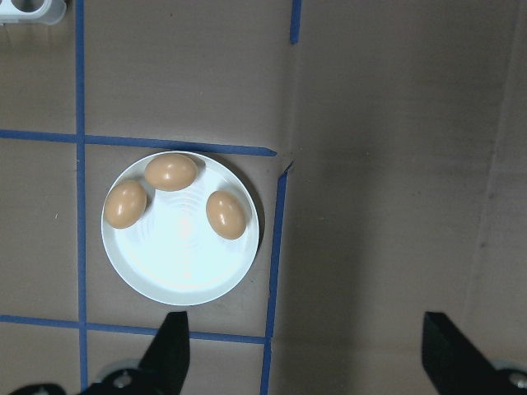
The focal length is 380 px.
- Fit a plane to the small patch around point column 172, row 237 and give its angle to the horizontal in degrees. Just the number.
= 1
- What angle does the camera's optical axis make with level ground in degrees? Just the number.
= 79
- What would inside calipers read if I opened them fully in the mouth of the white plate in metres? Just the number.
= 0.173
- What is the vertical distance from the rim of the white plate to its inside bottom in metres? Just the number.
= 0.010
